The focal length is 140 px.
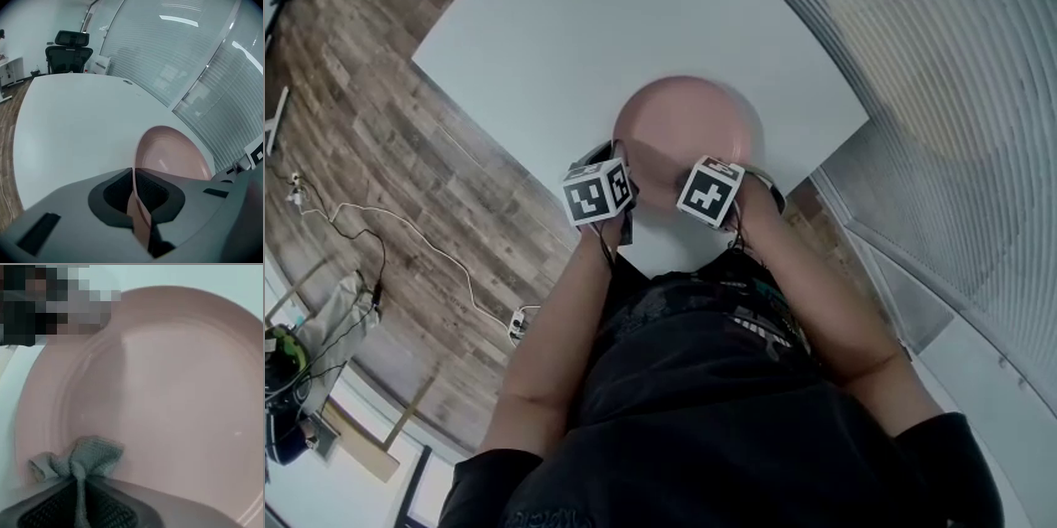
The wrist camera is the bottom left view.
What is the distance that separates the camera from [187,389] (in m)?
0.12

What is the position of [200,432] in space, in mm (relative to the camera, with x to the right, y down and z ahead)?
(56, 27, 110)

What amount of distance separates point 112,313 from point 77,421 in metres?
0.12

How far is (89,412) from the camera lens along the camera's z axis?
121 mm

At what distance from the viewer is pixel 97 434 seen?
0.11 metres

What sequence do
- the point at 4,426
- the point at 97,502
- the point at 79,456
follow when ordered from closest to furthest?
the point at 97,502 → the point at 79,456 → the point at 4,426

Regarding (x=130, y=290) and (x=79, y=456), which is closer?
(x=79, y=456)

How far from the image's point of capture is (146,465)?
102 millimetres

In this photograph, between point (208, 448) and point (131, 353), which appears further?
point (131, 353)

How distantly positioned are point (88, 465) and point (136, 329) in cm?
14.5

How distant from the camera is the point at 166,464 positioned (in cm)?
10.2

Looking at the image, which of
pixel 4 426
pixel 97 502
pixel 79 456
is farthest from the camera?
pixel 4 426

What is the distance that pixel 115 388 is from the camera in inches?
5.09

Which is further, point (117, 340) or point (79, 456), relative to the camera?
point (117, 340)

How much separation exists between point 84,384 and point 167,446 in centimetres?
9.5

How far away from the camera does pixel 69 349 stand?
13.3cm

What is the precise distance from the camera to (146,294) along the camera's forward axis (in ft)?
0.44

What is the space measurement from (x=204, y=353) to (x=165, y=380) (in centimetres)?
4.8

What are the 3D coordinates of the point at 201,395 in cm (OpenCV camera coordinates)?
(6.1, -0.1, 12.1)

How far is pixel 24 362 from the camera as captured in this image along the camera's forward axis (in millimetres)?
153

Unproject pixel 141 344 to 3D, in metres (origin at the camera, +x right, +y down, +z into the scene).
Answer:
(0.012, -0.055, 0.146)

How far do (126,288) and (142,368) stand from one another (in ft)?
0.52

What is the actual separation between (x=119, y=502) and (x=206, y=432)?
0.09 m
